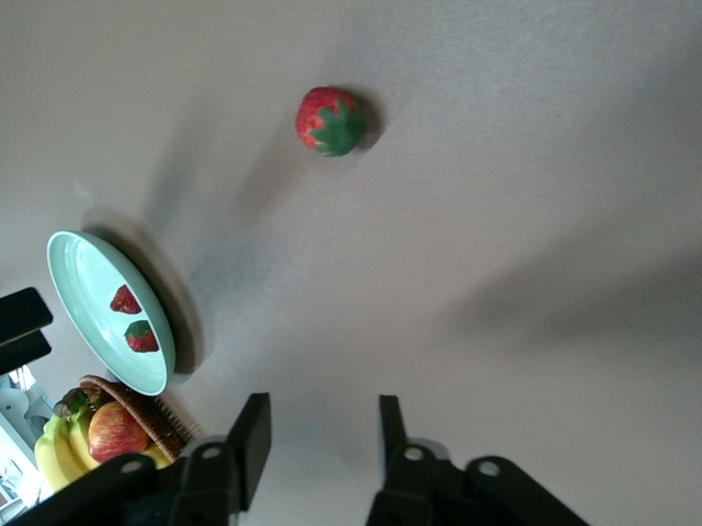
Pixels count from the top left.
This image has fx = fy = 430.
| more distant of the plate near [89, 269] / the wicker basket near [149, 411] | The wicker basket |
| required jaw opening for the red strawberry near [330, 123] | 3.2 cm |
